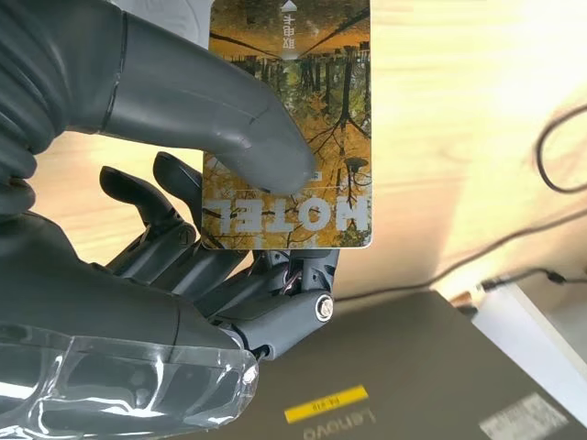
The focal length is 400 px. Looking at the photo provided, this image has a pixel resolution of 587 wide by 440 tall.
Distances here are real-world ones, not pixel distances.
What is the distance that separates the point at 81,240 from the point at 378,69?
0.791 ft

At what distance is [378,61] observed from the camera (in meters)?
0.25

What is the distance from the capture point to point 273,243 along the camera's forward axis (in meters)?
0.13

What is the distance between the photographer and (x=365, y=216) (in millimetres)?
129

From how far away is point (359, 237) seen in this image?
0.13 m

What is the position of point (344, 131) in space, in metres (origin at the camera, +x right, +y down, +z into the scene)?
(0.017, -0.029, 0.129)

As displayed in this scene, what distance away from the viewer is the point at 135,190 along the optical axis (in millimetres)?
171

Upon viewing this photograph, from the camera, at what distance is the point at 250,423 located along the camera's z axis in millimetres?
311

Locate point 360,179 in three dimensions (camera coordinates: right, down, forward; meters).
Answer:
(0.022, -0.013, 0.129)

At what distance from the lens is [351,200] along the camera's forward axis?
129 millimetres

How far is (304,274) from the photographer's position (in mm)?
138

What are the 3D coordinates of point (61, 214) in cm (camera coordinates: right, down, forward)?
(-15.7, -0.3, 27.1)

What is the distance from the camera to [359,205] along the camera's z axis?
12.9 cm

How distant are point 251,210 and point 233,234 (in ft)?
0.03

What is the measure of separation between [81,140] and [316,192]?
0.18m
